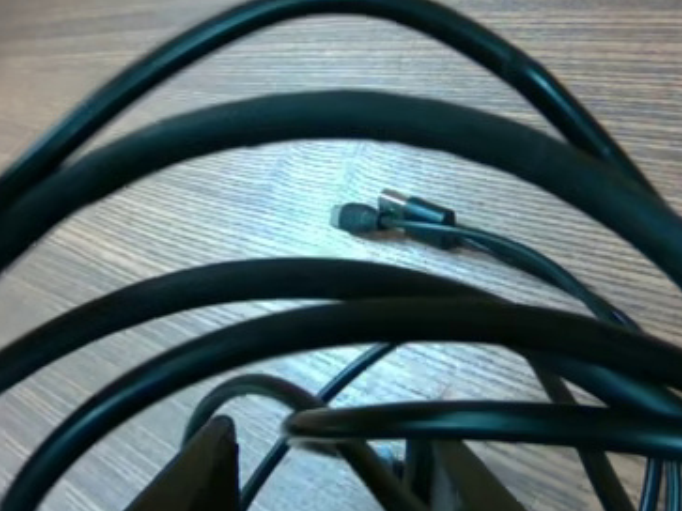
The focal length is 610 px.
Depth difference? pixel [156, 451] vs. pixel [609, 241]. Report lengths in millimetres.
57 mm
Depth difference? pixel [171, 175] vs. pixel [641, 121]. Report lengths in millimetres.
104 mm
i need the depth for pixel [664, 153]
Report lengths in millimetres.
178 mm
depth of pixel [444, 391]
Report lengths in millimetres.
187 mm
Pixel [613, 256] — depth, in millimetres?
176 mm
